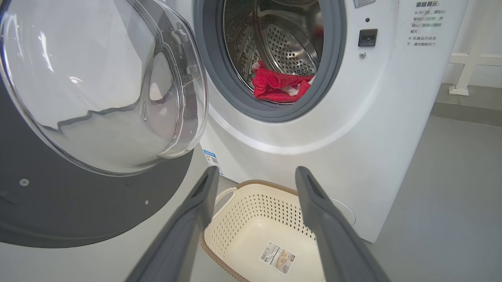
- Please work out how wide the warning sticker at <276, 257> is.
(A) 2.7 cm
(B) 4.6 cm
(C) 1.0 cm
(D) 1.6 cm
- B
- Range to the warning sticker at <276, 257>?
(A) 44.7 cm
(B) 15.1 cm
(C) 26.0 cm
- A
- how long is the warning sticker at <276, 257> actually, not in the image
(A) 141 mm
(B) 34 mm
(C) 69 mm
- C
